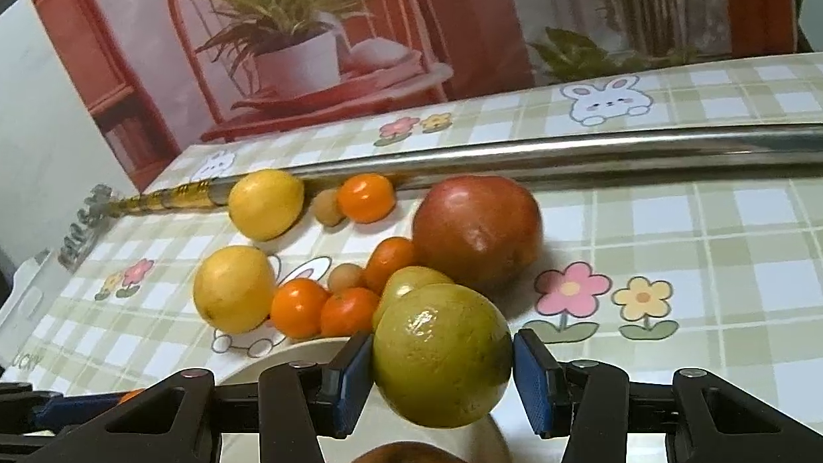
For the round yellow-green fruit at x=442, y=354, the width is 0.037m.
The distance from the camera to the large red-brown round fruit at x=477, y=230 comes out to 0.249m.
Measured point to point, the round yellow-green fruit at x=442, y=354 and the brown apple at x=404, y=460 are 0.040m apart.
